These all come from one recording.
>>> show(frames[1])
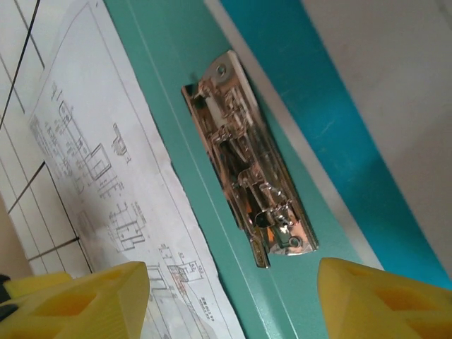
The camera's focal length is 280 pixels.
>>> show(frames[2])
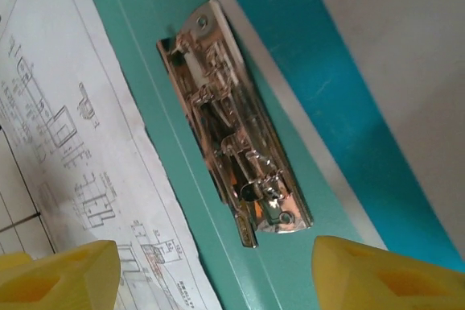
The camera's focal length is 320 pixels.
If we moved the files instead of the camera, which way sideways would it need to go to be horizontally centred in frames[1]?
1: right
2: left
1
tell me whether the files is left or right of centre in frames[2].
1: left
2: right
1
